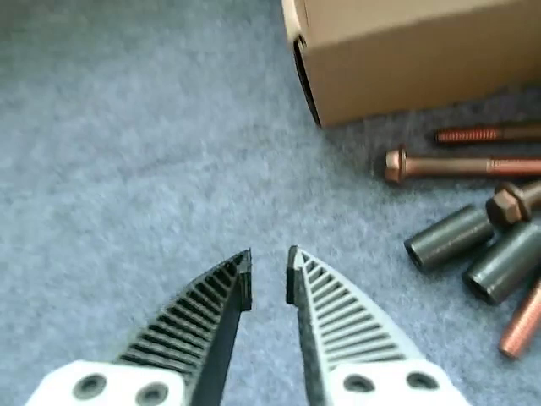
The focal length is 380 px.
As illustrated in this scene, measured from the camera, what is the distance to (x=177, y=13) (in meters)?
0.29

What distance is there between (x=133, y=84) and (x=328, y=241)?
184mm

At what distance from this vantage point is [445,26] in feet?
0.48

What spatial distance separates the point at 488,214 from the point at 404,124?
0.06 metres

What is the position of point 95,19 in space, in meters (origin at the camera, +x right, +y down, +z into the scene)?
(-0.144, -0.151, 0.314)

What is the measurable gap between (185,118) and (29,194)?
0.12 metres

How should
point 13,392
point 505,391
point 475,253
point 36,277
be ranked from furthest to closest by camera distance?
point 36,277, point 13,392, point 475,253, point 505,391

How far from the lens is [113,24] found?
30.4cm

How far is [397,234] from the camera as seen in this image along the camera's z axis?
185 mm

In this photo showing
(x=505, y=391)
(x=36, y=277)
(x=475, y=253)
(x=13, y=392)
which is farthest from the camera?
(x=36, y=277)

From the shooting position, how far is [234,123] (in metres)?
0.24

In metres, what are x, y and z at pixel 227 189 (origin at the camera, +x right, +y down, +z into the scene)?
(-0.025, -0.007, 0.220)

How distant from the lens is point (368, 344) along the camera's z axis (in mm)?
91

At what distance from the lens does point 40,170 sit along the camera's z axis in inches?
10.78

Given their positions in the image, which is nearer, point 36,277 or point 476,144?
point 476,144

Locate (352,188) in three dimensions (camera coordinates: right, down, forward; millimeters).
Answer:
(43, -8, 199)

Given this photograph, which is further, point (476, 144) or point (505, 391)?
point (476, 144)

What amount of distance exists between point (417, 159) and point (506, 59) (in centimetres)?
5.5

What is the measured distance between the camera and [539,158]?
0.566 ft

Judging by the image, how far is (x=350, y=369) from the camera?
0.08 m

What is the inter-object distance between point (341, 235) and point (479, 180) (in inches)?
2.75

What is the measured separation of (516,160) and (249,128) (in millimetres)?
139

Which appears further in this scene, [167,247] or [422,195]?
[167,247]
